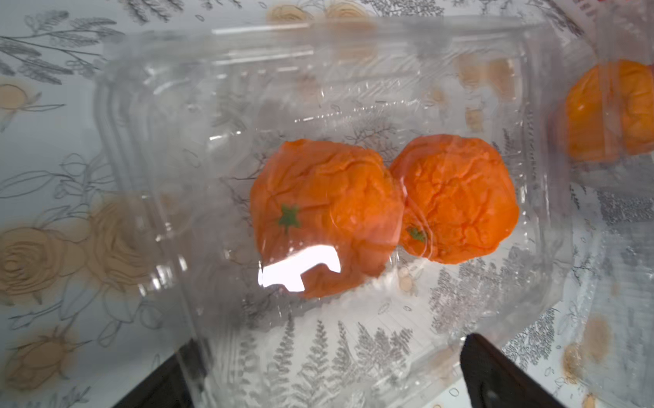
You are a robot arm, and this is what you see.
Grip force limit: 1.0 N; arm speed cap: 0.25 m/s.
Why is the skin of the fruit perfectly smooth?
It isn't smooth; the skin of the fruit is wrinkled.
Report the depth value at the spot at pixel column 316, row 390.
Approximately 14.8 centimeters.
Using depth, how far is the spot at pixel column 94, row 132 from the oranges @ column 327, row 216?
Approximately 11.7 centimeters.
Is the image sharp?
No, it's somewhat blurry.
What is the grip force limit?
The grip force limit is 1.0 N.
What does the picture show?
Wrinkled orange fruits in clear plastic containers sit on a cloth printed with flowers and leaves, with dark gripper fingers at the bottom edge.
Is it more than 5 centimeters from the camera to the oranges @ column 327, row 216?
Yes.
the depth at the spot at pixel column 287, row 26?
Approximately 16.1 centimeters.
